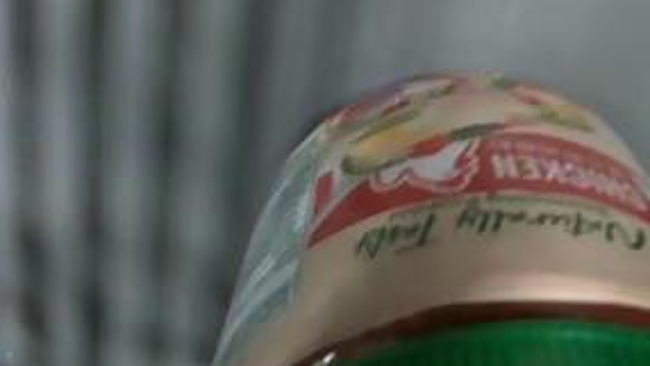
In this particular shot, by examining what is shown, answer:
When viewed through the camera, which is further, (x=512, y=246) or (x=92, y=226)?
(x=92, y=226)

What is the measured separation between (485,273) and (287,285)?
2.2 centimetres

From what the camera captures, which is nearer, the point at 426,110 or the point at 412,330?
the point at 412,330

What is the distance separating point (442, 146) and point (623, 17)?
4.4 centimetres

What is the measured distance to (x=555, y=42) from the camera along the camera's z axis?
0.360ft

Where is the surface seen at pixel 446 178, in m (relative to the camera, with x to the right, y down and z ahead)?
(0.013, -0.001, 0.078)

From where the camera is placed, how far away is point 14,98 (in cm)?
12.0

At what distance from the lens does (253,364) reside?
7.0 centimetres

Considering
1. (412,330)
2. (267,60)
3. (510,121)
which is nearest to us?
(412,330)

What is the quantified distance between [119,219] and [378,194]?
63 mm

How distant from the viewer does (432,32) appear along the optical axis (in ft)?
0.363

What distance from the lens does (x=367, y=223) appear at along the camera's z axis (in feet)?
0.251

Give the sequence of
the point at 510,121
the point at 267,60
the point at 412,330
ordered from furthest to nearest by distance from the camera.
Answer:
the point at 267,60, the point at 510,121, the point at 412,330

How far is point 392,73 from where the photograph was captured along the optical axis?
0.114 meters

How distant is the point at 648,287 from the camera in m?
0.064

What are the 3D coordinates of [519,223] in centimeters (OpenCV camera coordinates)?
(1.9, 0.4, 6.9)

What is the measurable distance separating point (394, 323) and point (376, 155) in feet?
0.104

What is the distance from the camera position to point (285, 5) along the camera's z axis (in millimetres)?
110

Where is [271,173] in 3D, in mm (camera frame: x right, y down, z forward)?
(-8, -2, 123)

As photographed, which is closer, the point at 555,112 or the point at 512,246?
the point at 512,246

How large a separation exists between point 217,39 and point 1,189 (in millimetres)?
46

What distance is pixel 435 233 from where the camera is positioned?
0.071 meters
